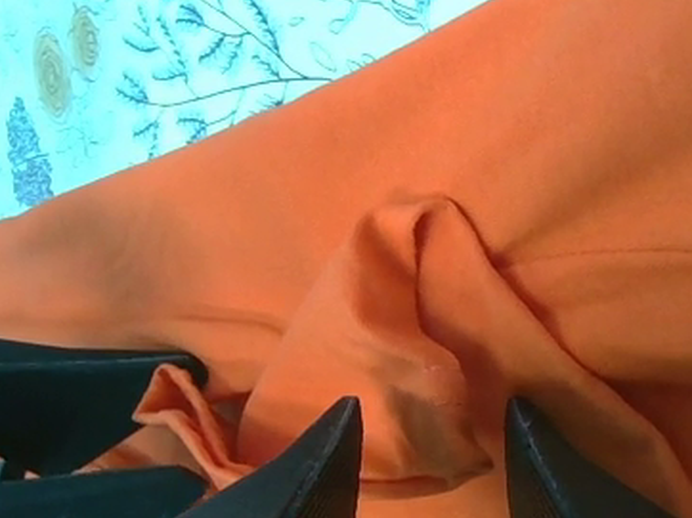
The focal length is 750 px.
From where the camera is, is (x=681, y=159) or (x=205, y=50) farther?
(x=205, y=50)

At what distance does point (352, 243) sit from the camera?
151mm

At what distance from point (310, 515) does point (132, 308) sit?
0.200 metres

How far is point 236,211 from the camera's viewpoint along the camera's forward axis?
208 millimetres

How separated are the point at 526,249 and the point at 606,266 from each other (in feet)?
0.056

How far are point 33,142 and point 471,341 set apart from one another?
27.7 cm

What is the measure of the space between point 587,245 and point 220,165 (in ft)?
0.384

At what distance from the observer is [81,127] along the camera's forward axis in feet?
1.017

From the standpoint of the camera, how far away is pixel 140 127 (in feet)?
0.886

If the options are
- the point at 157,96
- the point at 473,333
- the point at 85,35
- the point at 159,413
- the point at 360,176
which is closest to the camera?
the point at 473,333

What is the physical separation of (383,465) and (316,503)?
0.059 metres

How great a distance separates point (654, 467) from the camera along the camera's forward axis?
0.113 metres

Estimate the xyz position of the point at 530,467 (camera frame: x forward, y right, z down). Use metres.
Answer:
(0.103, 0.026, 0.030)

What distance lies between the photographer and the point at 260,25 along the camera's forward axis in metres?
0.204

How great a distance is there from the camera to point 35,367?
0.237 meters

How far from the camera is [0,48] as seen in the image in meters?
0.367

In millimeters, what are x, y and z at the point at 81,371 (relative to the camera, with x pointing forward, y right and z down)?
(239, -80, 35)

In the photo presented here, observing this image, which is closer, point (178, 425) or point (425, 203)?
point (425, 203)

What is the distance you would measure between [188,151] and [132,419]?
0.082 metres

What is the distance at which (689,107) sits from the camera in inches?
4.09

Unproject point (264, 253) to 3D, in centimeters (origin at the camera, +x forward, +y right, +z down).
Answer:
(20.3, -2.1, -0.1)

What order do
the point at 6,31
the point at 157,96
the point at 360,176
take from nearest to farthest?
the point at 360,176, the point at 157,96, the point at 6,31

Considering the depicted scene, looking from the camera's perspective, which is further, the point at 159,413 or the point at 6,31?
the point at 6,31
